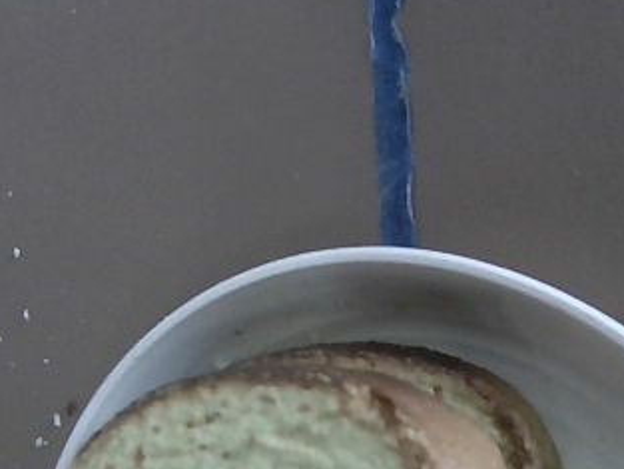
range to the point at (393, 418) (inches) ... 6.2
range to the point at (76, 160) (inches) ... 10.9
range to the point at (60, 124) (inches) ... 11.0
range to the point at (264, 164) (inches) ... 9.5
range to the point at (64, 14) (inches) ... 11.1
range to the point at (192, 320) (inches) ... 8.7
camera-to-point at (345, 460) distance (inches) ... 6.2
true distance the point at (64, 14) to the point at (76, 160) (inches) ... 1.7
